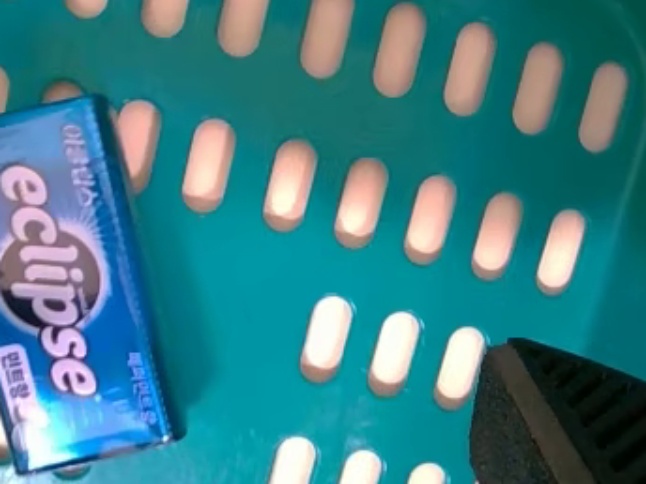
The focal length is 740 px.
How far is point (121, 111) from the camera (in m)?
0.171
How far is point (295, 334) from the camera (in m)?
0.183
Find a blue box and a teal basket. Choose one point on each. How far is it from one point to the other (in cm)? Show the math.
Blue box: at (29, 181), depth ≈ 16.0 cm
Teal basket: at (451, 109), depth ≈ 17.9 cm
Gap in the image plane ≈ 9.9 cm
Depth gap = 17.9 - 16.0 = 1.9 cm
Total distance = √(gap in the image plane² + depth gap²) = √(9.9² + 1.9²) = 10.1 cm
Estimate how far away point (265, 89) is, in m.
0.173
